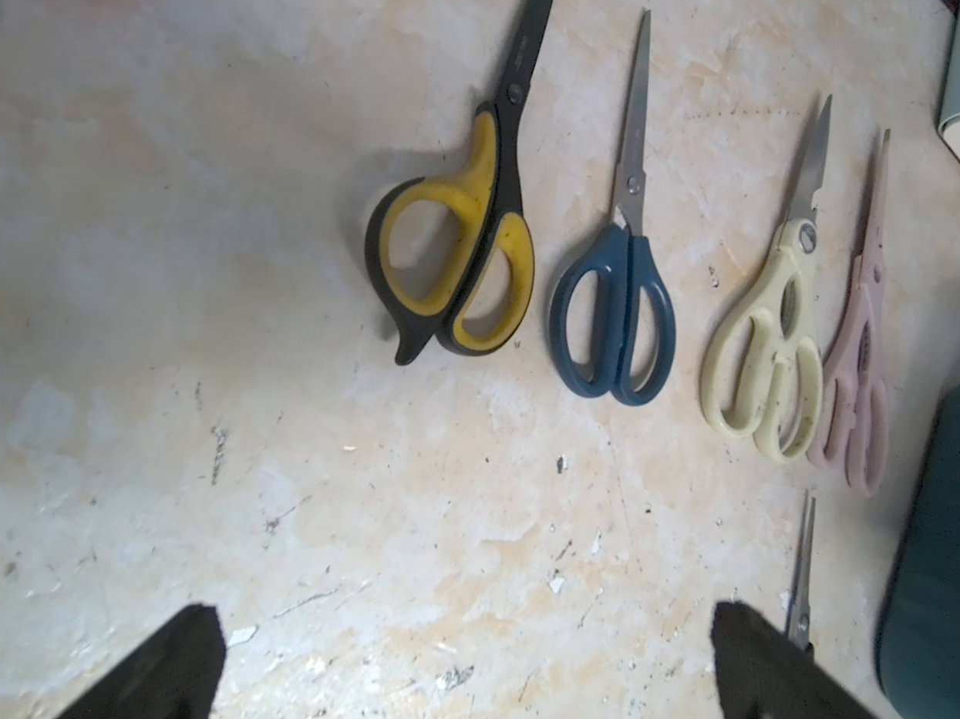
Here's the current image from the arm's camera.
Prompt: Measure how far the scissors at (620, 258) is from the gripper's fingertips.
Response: 16.1 cm

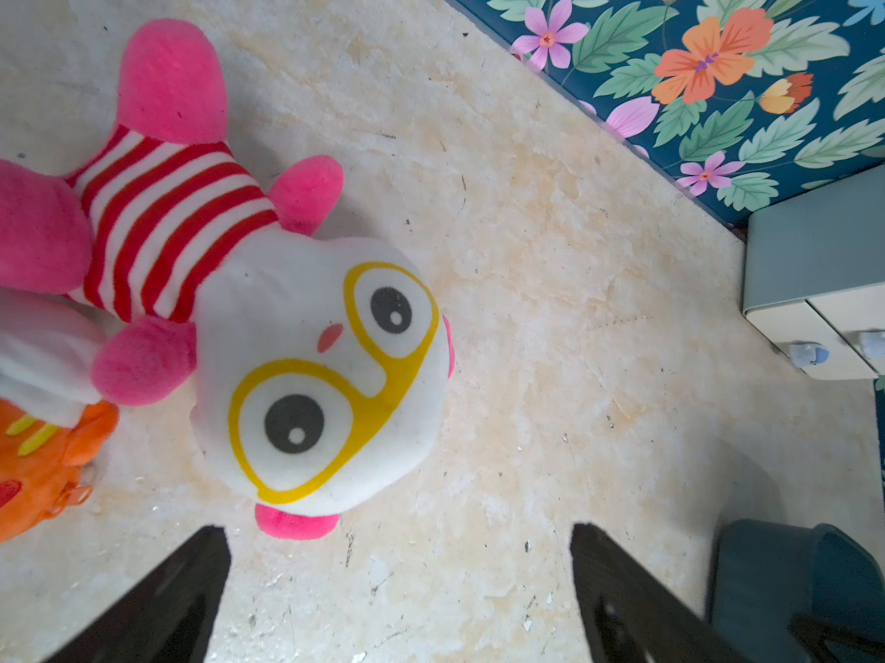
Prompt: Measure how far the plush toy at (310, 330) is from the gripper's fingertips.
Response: 7.5 cm

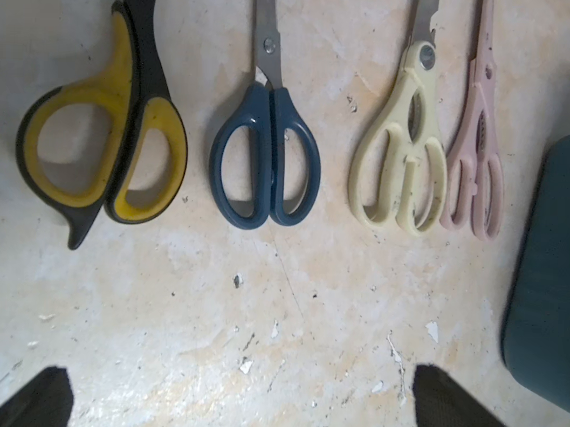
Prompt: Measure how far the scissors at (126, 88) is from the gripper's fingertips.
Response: 11.5 cm

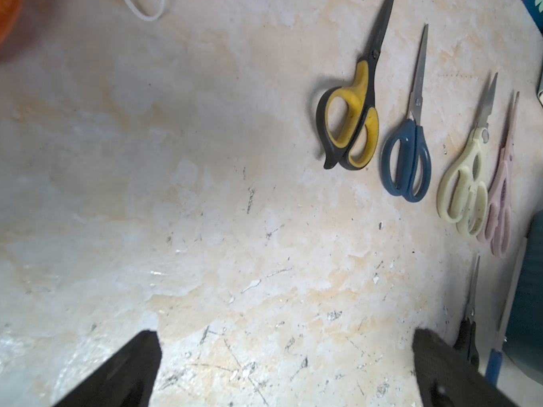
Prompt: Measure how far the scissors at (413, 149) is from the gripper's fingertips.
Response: 21.1 cm

